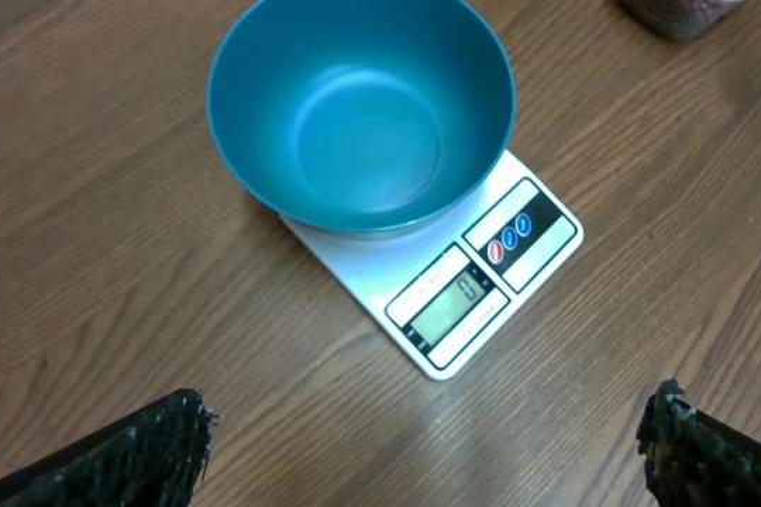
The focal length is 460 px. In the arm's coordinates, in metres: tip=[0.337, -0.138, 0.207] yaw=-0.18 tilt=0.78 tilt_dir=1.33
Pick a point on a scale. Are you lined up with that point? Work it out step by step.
Scale: pixel (471, 295)
Going straight down, the gripper lands at: (411, 410)
Error right in the image: about 0.038 m
Error up in the image: about 0.073 m
Image right, in the arm's axes = (cos(yaw), sin(yaw)) = (cos(-0.18), sin(-0.18)) = (0.984, -0.179)
Image up, in the arm's axes = (-sin(yaw), cos(yaw)) = (0.179, 0.984)
Move = error right * image right + error up * image up = 0.038 * (0.984, -0.179) + 0.073 * (0.179, 0.984) = (0.050, 0.065) m
New position = tip + move = (0.337, -0.138) + (0.050, 0.065) = (0.387, -0.073) m
Distance to move = sqrt(0.050^2 + 0.065^2) = 0.082 m
Lined up (within 0.02 m)? 0.082 >= 0.02, so no
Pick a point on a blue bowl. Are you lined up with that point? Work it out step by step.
Blue bowl: pixel (360, 114)
Going straight down, the gripper lands at: (411, 410)
Error right in the image: about -0.040 m
Error up in the image: about 0.191 m
Image right, in the arm's axes = (cos(yaw), sin(yaw)) = (cos(-0.18), sin(-0.18)) = (0.984, -0.179)
Image up, in the arm's axes = (-sin(yaw), cos(yaw)) = (0.179, 0.984)
Move = error right * image right + error up * image up = -0.040 * (0.984, -0.179) + 0.191 * (0.179, 0.984) = (-0.005, 0.195) m
New position = tip + move = (0.337, -0.138) + (-0.005, 0.195) = (0.332, 0.057) m
Distance to move = sqrt((-0.005)^2 + 0.195^2) = 0.195 m
Lined up (within 0.02 m)? 0.195 >= 0.02, so no
